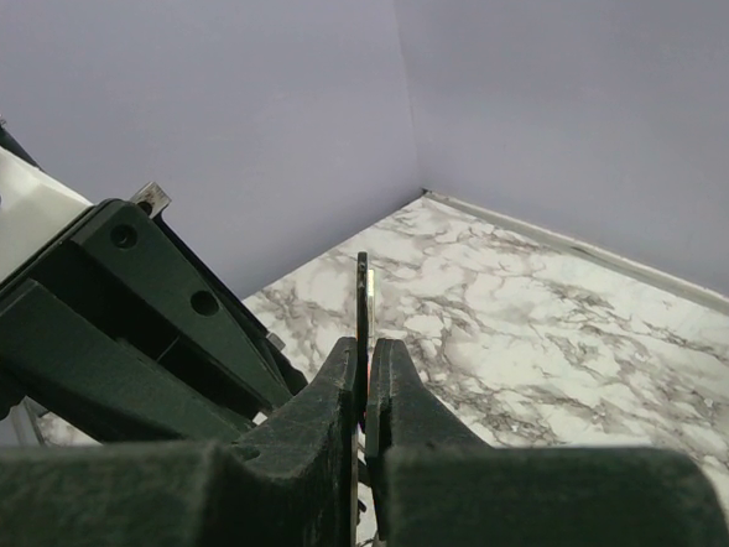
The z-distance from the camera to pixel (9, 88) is 61 cm.
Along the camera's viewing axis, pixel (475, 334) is 69 cm out.
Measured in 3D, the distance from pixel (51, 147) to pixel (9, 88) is 7 cm.
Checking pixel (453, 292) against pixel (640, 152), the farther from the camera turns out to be pixel (453, 292).
